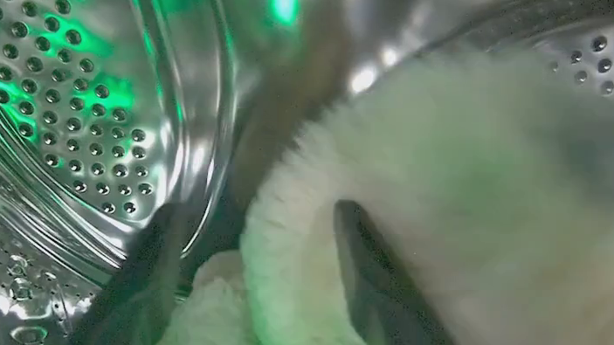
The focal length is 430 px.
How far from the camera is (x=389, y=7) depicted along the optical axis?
0.848 feet

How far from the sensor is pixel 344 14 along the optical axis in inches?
10.10

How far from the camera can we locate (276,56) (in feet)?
0.845

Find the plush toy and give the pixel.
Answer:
[504, 234]

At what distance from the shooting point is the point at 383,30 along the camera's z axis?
26.3 centimetres

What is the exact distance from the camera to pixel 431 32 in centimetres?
26.6

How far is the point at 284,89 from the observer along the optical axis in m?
0.264

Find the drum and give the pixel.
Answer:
[50,60]

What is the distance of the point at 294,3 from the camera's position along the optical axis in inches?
9.79
